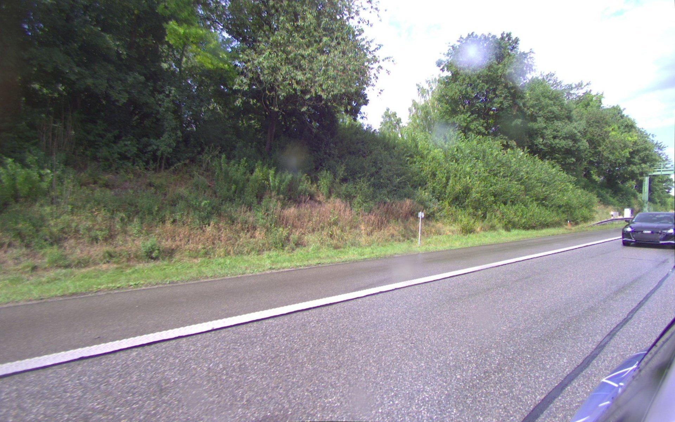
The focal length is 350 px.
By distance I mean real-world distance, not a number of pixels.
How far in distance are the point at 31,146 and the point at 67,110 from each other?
9.87 ft

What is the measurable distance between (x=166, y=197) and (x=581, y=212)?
36.6m

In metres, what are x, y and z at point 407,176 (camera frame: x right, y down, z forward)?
(4.38, -1.70, 20.42)

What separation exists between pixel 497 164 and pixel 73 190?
24.8 m

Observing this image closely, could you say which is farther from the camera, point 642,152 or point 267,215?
point 642,152

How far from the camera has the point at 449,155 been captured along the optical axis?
22345 millimetres

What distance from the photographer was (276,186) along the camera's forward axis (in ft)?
47.1

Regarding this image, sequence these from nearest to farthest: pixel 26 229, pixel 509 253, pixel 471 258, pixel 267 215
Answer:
pixel 26 229 → pixel 471 258 → pixel 509 253 → pixel 267 215

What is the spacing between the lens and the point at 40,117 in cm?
1091

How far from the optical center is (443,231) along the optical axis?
61.9 feet

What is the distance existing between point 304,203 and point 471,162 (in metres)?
13.8

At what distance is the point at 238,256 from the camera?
10596 mm

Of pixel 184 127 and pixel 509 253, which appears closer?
pixel 509 253

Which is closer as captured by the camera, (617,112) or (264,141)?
(264,141)

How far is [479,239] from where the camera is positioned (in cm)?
1648

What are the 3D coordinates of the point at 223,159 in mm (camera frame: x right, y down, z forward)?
(-4636, -1937, 14829)

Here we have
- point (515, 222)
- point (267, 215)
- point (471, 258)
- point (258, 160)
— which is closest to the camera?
point (471, 258)

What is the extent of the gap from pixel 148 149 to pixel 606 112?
53.4 meters

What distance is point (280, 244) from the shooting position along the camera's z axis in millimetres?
12101

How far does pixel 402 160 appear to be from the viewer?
20.3 m

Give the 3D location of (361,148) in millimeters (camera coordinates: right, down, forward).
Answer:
(1704, -3398, 21090)

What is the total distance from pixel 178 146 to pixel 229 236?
5.30 m

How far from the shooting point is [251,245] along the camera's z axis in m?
11.5
